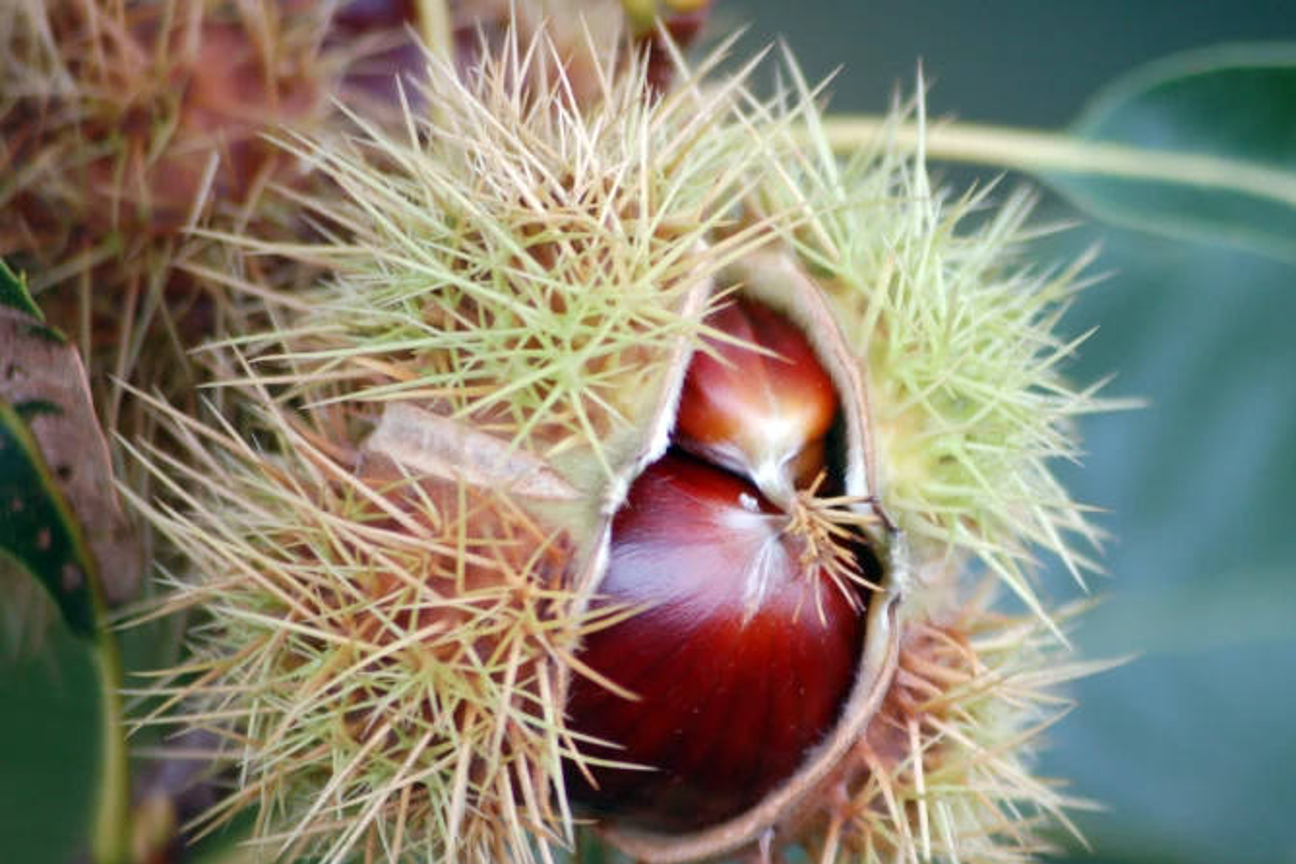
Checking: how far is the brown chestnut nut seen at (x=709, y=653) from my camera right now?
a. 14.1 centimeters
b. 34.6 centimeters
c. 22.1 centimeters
a. 14.1 centimeters
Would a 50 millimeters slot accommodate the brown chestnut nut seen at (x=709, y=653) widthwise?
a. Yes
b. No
a. Yes
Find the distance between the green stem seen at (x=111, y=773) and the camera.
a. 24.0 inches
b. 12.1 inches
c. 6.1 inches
c. 6.1 inches
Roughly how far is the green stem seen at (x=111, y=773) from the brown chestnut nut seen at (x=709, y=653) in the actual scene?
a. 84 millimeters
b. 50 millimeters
b. 50 millimeters
